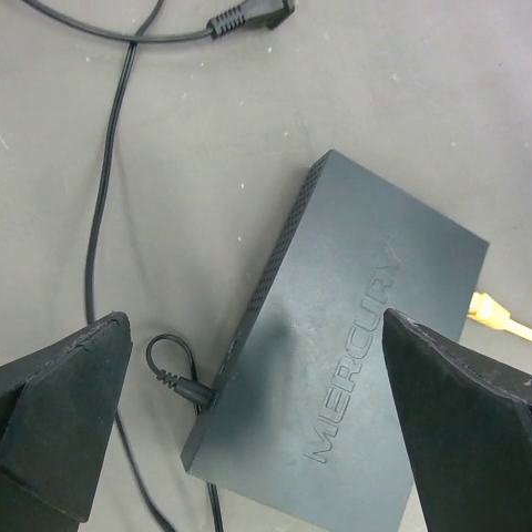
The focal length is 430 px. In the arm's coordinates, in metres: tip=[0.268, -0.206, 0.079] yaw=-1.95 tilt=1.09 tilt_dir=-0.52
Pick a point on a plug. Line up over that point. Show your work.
Plug: pixel (222, 22)
Spot straight below the gripper: (222, 331)
Offset right in the picture ≈ -0.008 m
Offset up in the picture ≈ 0.149 m
Picture right, in the arm's axes = (cos(yaw), sin(yaw)) = (cos(-1.95), sin(-1.95)) = (-0.370, -0.929)
Picture up, in the arm's axes = (-sin(yaw), cos(yaw)) = (0.929, -0.370)
Move = offset right × picture right + offset up × picture up = -0.008 × (-0.370, -0.929) + 0.149 × (0.929, -0.370) = (0.141, -0.048) m
Goal = tip + move = (0.268, -0.206) + (0.141, -0.048) = (0.409, -0.254) m
Distance to move = √(0.141² + (-0.048)²) = 0.149 m
Lined up before moving (within 0.02 m)? 0.149 ≥ 0.02, so no
